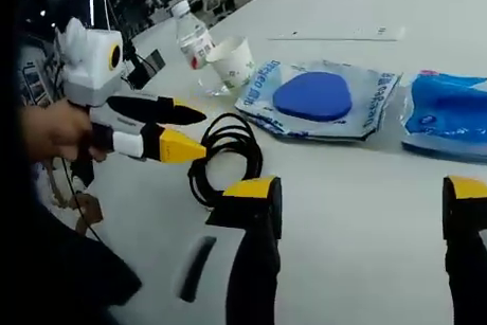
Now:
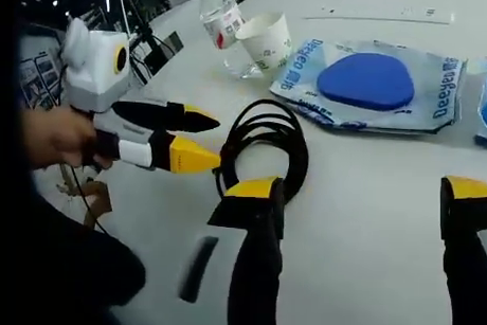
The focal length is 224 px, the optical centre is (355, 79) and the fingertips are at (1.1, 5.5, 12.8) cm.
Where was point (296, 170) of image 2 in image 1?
[253, 174]
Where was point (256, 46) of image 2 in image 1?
[223, 67]
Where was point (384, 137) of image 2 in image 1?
[324, 144]
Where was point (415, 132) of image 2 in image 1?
[347, 139]
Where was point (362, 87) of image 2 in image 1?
[309, 102]
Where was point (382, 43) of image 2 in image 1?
[330, 63]
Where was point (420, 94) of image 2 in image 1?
[358, 106]
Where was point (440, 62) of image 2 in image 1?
[377, 78]
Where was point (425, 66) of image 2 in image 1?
[364, 81]
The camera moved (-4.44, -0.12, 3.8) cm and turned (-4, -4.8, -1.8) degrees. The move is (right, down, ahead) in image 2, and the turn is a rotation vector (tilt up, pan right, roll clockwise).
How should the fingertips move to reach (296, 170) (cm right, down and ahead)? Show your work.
Match in image 1: (253, 174)
Lens distortion: too large to triangulate
Estimated depth ≈ 19.1 cm
Right of the camera ≈ -5.5 cm
Down from the camera ≈ 8.5 cm
Offset = (right, down, depth) - fingertips = (-5.5, 8.5, 19.1) - (1.1, 5.5, 12.8) = (-6.6, 3.0, 6.3) cm
Between the fingers? no
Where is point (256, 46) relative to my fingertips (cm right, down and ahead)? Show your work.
Match in image 1: (223, 67)
Lens distortion: too large to triangulate
Estimated depth ≈ 26.4 cm
Right of the camera ≈ -12.7 cm
Down from the camera ≈ -4.3 cm
Offset = (right, down, depth) - fingertips = (-12.7, -4.3, 26.4) - (1.1, 5.5, 12.8) = (-13.8, -9.8, 13.6) cm
Between the fingers? no
